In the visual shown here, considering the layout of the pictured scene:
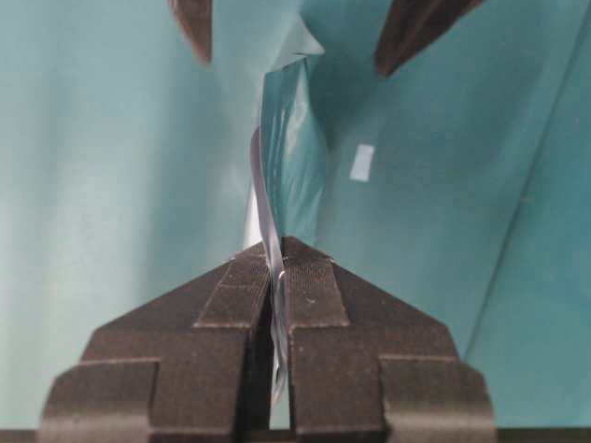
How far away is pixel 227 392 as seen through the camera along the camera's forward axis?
0.081 metres

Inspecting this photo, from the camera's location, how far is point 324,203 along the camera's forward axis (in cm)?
31.4

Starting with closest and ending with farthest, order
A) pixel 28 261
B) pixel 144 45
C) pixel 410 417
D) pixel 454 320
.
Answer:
pixel 410 417
pixel 144 45
pixel 28 261
pixel 454 320

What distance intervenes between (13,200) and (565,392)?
1.103 feet

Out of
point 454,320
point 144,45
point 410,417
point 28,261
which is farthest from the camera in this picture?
point 454,320

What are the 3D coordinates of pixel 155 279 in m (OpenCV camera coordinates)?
(-0.075, 0.031, 0.323)

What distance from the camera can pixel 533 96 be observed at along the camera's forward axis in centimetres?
30.2

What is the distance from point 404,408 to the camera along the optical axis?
7.7cm

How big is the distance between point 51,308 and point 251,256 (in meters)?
0.232

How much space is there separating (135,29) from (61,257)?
0.123 metres

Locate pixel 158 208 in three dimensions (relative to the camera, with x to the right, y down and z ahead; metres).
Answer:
(-0.070, -0.006, 0.307)

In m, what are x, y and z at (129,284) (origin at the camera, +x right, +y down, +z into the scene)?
(-0.089, 0.034, 0.323)

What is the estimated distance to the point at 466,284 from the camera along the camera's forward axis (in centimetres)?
34.0

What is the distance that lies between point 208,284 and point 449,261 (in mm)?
243

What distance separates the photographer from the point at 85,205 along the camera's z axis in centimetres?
30.4

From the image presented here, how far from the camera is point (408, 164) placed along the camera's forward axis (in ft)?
1.016

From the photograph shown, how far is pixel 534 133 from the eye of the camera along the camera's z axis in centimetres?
30.9

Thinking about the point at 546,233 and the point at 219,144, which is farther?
the point at 546,233

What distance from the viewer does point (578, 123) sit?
30.9 cm

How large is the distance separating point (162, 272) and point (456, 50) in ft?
0.607

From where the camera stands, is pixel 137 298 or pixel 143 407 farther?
pixel 137 298

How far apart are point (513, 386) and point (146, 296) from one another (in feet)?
0.743
